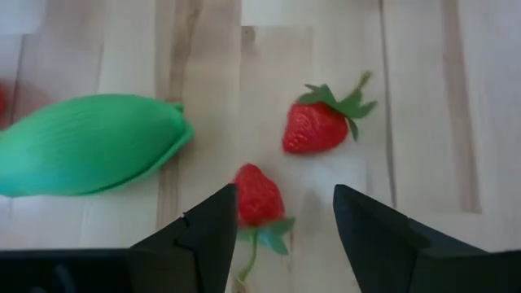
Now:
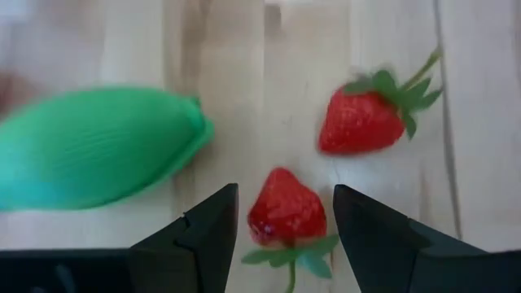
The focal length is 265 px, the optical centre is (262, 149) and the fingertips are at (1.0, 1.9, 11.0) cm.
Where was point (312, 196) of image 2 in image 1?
[271, 186]
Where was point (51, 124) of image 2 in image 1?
[59, 126]
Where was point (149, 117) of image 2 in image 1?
[140, 121]
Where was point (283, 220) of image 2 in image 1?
[247, 203]
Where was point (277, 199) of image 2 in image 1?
[243, 188]
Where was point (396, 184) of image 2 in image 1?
[344, 179]
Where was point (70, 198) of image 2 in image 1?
[71, 185]
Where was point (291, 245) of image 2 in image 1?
[255, 226]
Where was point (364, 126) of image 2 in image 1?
[314, 130]
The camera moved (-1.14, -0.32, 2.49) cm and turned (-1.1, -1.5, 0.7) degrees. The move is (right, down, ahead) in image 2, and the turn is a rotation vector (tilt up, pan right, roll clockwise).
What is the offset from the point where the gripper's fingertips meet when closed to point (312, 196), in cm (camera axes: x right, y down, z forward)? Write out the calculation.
In image 1: (271, 186)
Lens distortion: small
With the camera's turn undone = (271, 186) rotated by (1.1, 1.5, -0.7) degrees = (278, 181)
Parallax in x = 278 - 312 = -34 px
Pixels from centre = 278 - 262 = 16 px
Depth = (focal length * move right - pixels from centre * move ahead) / parallax = (265 * (-1.14) - 16 * 2.49) / (-34) = (-302.1 - 39.84) / (-34) = -341.94 / (-34) = 10.1 cm
Right of the camera = (x - centre x) * depth / focal length = (312 - 262) * 10.1 / 265 = 1.9 cm
Down from the camera = (y - centre y) * depth / focal length = (196 - 149) * 10.1 / 265 = 1.8 cm
Offset = (right, down, depth) - fingertips = (1.9, 1.8, 10.1) - (1.0, 1.9, 11.0) = (0.9, -0.1, -0.9) cm
Between the fingers? yes
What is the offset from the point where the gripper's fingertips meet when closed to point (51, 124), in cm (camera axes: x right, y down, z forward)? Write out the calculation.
In image 1: (59, 126)
Lens distortion: small
With the camera's turn undone = (59, 126) rotated by (1.1, 1.5, -0.7) degrees = (69, 124)
Parallax in x = 69 - 51 = 18 px
Pixels from centre = 69 - 262 = -193 px
Depth = (focal length * move right - pixels from centre * move ahead) / parallax = (265 * (-1.14) - (-193) * 2.49) / 18 = (-302.1 - (-480.57)) / 18 = 178.47 / 18 = 9.9 cm
Right of the camera = (x - centre x) * depth / focal length = (51 - 262) * 9.9 / 265 = -7.9 cm
Down from the camera = (y - centre y) * depth / focal length = (124 - 149) * 9.9 / 265 = -0.9 cm
Offset = (right, down, depth) - fingertips = (-7.9, -0.9, 9.9) - (1.0, 1.9, 11.0) = (-8.9, -2.8, -1.1) cm
Between the fingers? no
